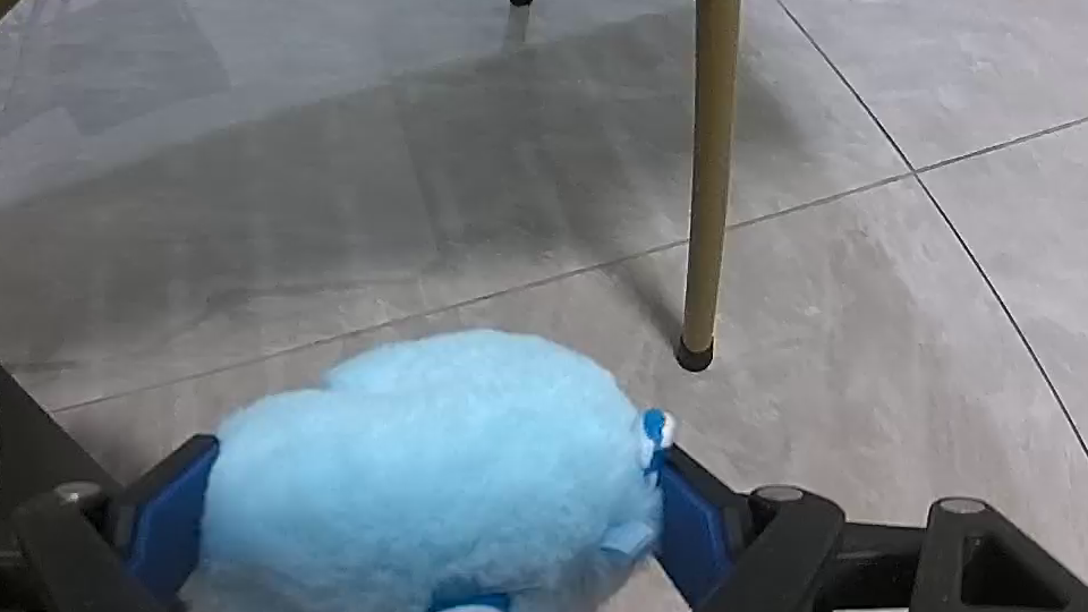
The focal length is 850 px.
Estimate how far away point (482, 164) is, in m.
0.66
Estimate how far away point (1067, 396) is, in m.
0.44
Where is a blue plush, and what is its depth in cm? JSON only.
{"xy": [457, 495], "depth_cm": 10.5}
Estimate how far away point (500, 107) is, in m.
0.70
